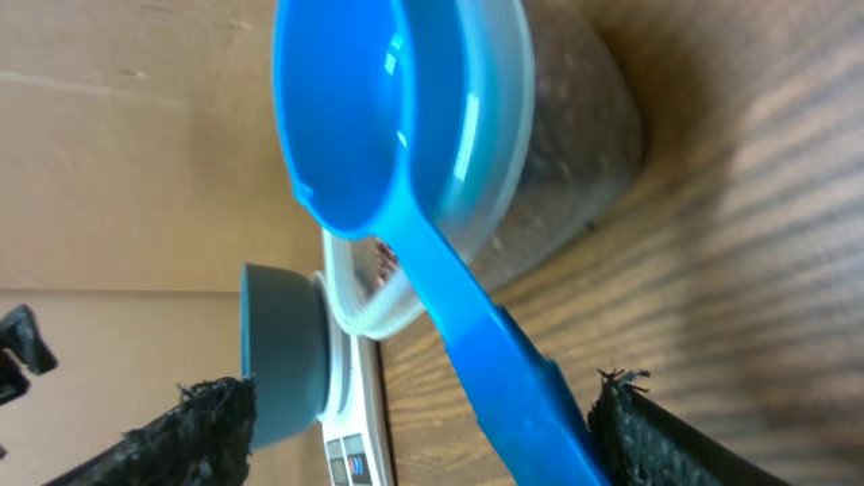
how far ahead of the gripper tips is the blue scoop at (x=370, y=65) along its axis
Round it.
About 5 in.
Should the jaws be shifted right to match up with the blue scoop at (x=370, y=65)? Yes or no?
No
